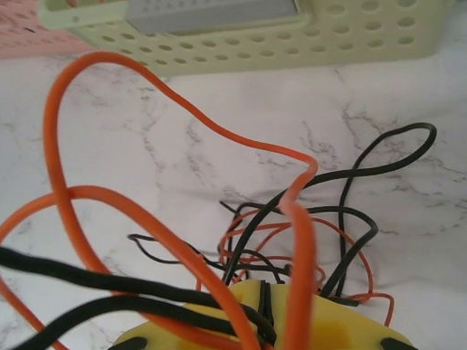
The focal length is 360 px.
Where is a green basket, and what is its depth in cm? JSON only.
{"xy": [373, 3], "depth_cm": 14.8}
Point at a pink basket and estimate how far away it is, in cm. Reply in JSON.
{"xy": [8, 32], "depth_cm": 26.7}
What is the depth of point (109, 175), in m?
0.251
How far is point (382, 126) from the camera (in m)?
0.192
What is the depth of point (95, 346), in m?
0.218
